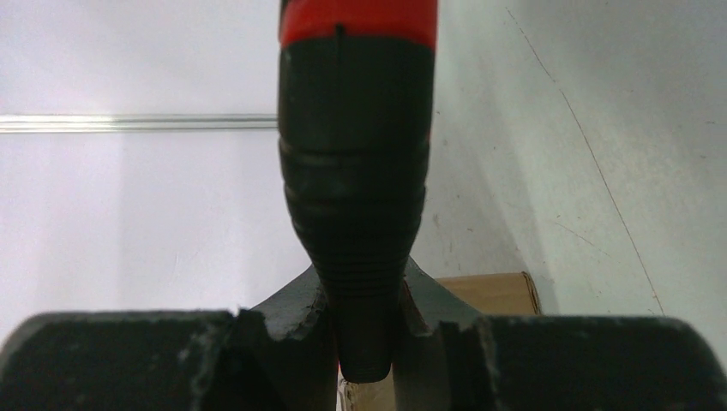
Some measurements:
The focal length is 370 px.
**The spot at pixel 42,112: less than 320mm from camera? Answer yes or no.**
No

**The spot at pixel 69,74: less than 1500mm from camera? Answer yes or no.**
Yes

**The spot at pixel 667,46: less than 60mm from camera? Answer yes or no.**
No

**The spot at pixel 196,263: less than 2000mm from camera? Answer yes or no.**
Yes

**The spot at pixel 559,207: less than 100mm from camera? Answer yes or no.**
No

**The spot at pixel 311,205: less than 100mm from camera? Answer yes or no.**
Yes

